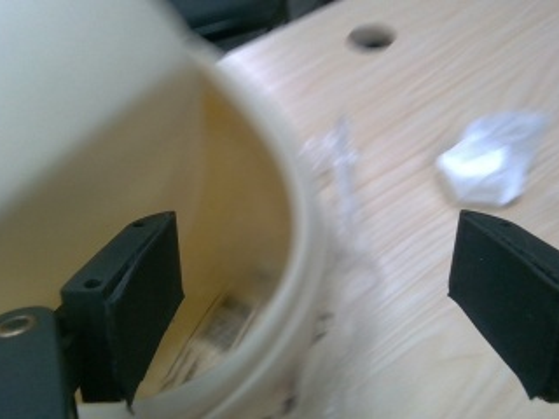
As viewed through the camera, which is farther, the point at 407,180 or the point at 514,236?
the point at 407,180

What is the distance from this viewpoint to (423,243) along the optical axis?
262 millimetres

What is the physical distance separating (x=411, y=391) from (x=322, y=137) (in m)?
0.206

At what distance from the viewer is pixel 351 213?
282mm

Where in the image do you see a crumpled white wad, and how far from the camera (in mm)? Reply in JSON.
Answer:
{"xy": [488, 157], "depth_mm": 296}

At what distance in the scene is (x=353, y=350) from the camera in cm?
22.7

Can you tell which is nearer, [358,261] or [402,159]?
[358,261]

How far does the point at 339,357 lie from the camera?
22.5cm

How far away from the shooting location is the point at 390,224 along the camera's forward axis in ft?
0.899

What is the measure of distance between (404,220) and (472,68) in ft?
0.627

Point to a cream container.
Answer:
(82, 175)

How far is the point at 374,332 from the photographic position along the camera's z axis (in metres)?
0.232

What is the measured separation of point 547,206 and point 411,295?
124mm

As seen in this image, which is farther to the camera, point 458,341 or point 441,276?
point 441,276

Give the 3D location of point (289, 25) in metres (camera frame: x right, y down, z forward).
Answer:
(0.011, -0.213, 0.437)

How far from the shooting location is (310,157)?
314 mm

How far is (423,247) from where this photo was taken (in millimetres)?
261

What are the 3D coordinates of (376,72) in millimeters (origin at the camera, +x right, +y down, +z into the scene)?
(95, -135, 372)

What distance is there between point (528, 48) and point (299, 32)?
233 millimetres
